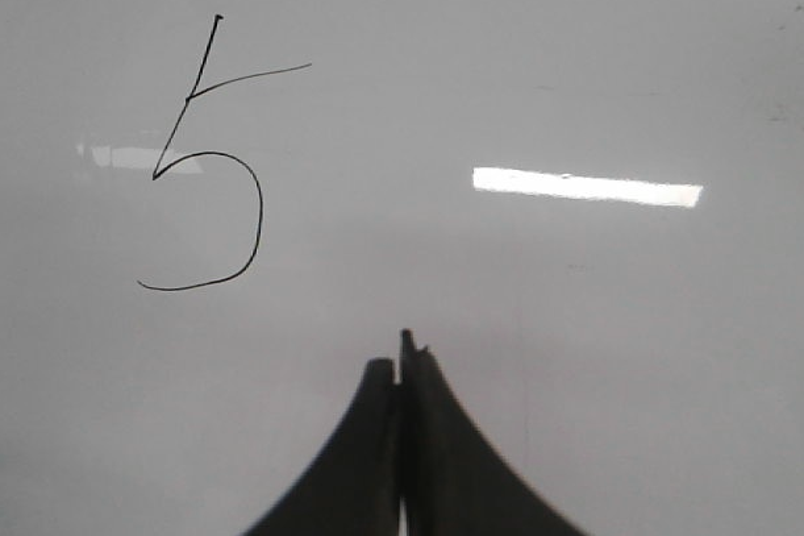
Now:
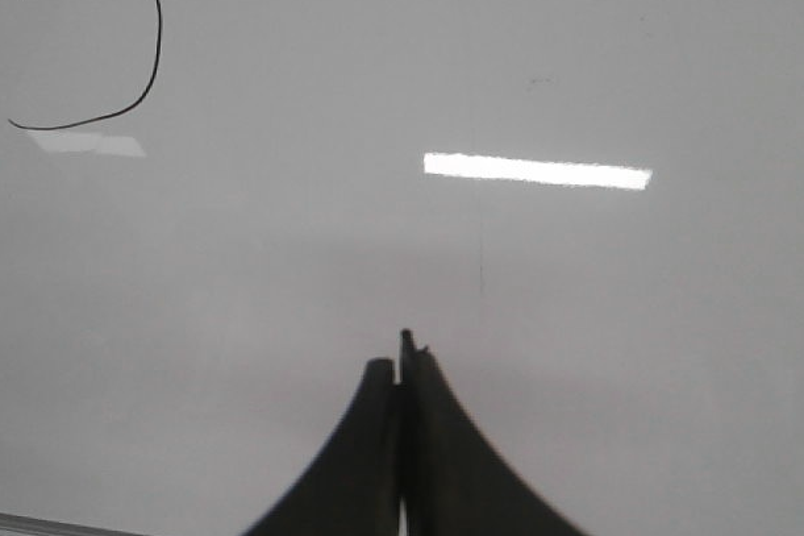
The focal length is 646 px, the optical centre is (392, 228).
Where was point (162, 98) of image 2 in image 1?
[262, 268]
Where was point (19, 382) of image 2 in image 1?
[145, 495]
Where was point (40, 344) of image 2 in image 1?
[162, 465]
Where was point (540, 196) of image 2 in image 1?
[577, 364]
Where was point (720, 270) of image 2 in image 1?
[733, 435]
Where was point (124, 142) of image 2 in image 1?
[231, 303]
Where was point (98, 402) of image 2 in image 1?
[208, 515]
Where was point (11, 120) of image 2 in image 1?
[140, 282]
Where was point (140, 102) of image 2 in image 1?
[244, 270]
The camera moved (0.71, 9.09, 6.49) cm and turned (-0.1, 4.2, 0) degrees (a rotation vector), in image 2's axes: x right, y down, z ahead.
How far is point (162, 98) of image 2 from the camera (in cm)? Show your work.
In image 1: (262, 268)
Lens distortion: small
With the camera's turn undone = (262, 268) rotated by (0.1, -4.2, 0) degrees = (212, 268)
Disparity in y = 268 − 98 = 170 px
Pixels from centre = 268 − 228 = 40 px
Depth = (focal length × move down − pixels from centre × move ahead) / disparity = (646 × 9.09 − 40 × 6.49) / 170 = (5872.14 − 259.6) / 170 = 5612.54 / 170 = 33.0 cm
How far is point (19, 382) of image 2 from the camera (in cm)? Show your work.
In image 1: (145, 495)
Lens distortion: small
With the camera's turn undone = (145, 495) rotated by (0.1, -4.2, 0) degrees = (89, 502)
Disparity in y = 502 − 382 = 120 px
Pixels from centre = 502 − 228 = 274 px
Depth = (focal length × move down − pixels from centre × move ahead) / disparity = (646 × 9.09 − 274 × 6.49) / 120 = (5872.14 − 1778.26) / 120 = 4093.88 / 120 = 34.1 cm
